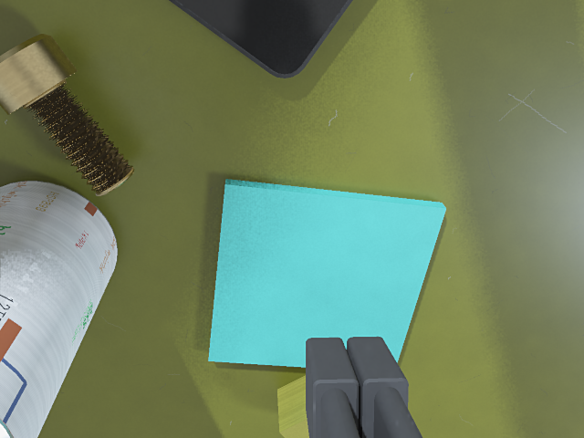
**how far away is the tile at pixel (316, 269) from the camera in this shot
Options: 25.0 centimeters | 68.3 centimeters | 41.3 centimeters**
25.0 centimeters

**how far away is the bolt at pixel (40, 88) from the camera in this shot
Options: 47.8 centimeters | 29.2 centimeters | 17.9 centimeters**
17.9 centimeters

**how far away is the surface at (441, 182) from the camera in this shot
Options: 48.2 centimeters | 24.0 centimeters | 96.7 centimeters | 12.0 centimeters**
24.0 centimeters

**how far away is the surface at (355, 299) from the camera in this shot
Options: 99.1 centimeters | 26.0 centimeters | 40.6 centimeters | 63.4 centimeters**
26.0 centimeters

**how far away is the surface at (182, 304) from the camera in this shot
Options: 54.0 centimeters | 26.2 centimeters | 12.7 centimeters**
26.2 centimeters

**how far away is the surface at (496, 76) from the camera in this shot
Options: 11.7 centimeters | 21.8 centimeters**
21.8 centimeters

